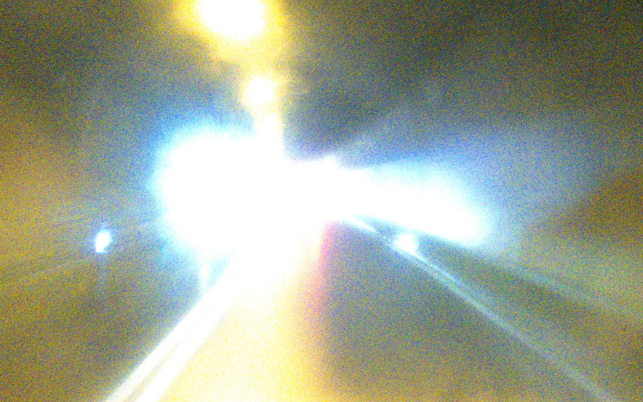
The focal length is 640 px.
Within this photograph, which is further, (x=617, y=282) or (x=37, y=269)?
(x=37, y=269)

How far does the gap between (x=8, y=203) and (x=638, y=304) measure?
12.5m

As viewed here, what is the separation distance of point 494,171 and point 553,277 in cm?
413

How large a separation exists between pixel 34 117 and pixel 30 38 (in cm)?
195

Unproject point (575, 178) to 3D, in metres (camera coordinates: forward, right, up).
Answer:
(9.45, 3.79, 0.32)

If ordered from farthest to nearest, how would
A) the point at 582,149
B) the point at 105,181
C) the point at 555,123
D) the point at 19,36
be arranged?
the point at 105,181
the point at 19,36
the point at 555,123
the point at 582,149

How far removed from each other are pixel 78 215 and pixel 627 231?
48.9 feet

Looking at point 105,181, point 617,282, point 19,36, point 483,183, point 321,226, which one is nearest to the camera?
point 617,282

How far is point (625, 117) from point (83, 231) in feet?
47.8

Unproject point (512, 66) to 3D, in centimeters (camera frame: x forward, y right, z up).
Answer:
(1184, 358, 239)

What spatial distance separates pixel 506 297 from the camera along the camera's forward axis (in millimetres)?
8138

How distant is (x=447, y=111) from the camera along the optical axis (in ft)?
57.7

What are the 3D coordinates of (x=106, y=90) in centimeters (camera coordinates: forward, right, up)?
(1945, -647, 317)

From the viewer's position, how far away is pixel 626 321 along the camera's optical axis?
7032mm

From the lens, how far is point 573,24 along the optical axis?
9.00 m

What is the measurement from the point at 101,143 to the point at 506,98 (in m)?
12.7

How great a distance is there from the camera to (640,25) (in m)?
7.43

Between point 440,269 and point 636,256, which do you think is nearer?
point 636,256

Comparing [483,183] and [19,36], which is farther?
[483,183]

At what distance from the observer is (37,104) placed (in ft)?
49.6

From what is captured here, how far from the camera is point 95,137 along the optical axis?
19.2 m

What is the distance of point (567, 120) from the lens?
9.97 m

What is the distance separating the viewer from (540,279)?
9.93m
